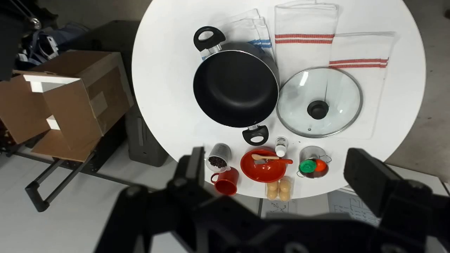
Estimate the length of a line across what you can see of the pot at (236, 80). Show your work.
Physical size ≈ 26.0 cm
Opposite edges: (215, 121), (250, 44)
Size in pixels = sqrt((250 - 215)^2 + (121 - 44)^2) = 85 px
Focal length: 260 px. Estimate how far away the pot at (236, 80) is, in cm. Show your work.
Depth = focal length * physical size / size in pixels = 260 * 26.0 / 85 = 79.5 cm
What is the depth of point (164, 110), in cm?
97.4
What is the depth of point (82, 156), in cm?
109.5
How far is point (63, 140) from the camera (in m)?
1.162
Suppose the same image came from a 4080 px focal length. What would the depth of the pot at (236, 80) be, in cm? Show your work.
Depth = focal length * physical size / size in pixels = 4080 * 26.0 / 85 = 1248.0 cm
